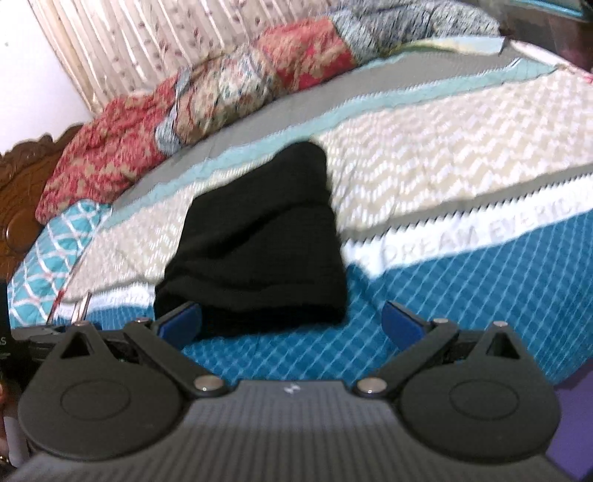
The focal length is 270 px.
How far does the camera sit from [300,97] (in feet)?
2.188

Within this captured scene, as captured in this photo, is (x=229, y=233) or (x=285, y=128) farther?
(x=285, y=128)

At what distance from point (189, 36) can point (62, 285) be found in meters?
1.235

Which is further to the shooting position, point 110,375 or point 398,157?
point 398,157

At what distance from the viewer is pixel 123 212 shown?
0.723 meters

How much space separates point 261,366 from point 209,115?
714 millimetres

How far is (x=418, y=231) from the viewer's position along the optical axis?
0.775 ft

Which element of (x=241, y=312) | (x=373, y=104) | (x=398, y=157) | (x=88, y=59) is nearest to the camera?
(x=241, y=312)

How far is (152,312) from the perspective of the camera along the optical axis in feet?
1.106

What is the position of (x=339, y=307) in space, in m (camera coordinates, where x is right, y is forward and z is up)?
(0.036, 0.197, -0.051)

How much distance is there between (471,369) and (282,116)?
0.663 meters

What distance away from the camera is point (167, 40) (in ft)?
3.426

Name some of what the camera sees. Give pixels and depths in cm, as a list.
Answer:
- pants (259, 244): 24.0 cm

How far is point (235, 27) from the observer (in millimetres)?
1039

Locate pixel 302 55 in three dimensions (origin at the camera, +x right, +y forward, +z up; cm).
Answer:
(3.2, 63.6, 49.2)

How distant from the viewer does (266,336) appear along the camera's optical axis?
0.231 meters

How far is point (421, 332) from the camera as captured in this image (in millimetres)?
90

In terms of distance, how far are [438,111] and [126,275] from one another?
59.6cm
